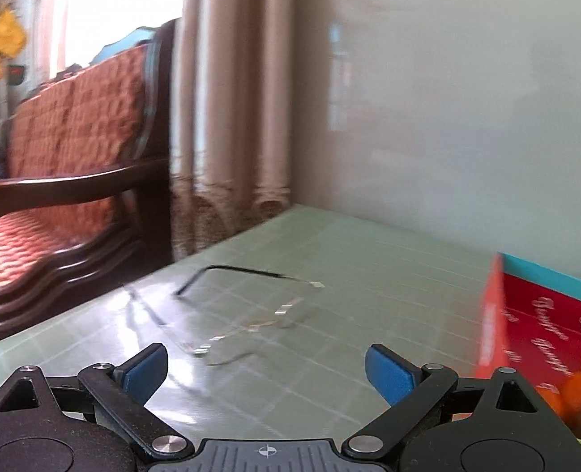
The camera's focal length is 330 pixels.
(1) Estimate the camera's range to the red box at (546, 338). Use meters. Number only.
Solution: 0.251
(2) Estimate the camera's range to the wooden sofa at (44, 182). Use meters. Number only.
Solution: 0.413
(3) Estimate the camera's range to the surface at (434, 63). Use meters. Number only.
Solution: 0.444
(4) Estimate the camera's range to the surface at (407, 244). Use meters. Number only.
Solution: 0.449
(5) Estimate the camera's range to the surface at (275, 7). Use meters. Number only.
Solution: 0.473
